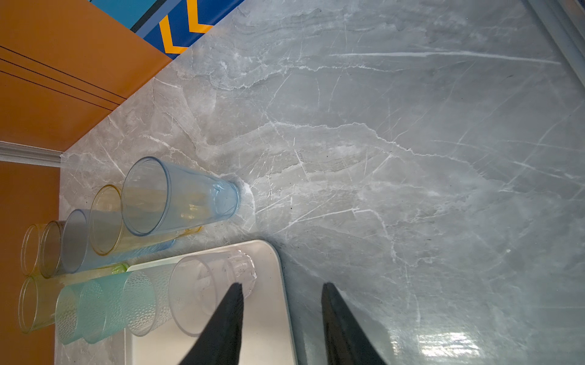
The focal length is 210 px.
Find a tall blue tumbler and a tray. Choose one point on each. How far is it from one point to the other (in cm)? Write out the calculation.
Tall blue tumbler: at (173, 198), depth ≈ 21.8 cm
Tray: at (267, 332), depth ≈ 29.0 cm
Difference across the image ≈ 20.7 cm
Depth difference = 29.0 - 21.8 = 7.2 cm
Distance = √(difference across the image² + depth difference²) = √(20.7² + 7.2²) = 21.9 cm
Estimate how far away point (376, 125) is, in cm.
26.1
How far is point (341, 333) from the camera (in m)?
0.065
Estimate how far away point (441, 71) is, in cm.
23.7
